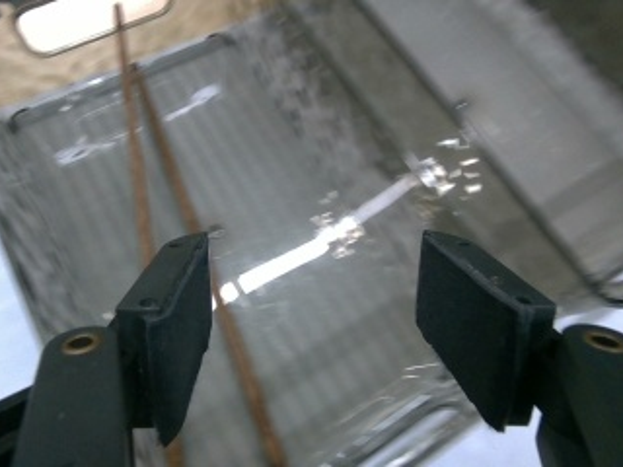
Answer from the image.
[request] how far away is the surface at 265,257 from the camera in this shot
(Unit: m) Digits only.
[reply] 0.231
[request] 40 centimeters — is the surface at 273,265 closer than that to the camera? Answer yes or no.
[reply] Yes
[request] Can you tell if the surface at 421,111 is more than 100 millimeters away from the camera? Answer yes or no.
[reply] Yes
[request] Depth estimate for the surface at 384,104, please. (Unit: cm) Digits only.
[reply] 22.9
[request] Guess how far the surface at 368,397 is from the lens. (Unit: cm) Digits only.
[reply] 21.3
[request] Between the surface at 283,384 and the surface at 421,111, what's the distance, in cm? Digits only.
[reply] 14.9
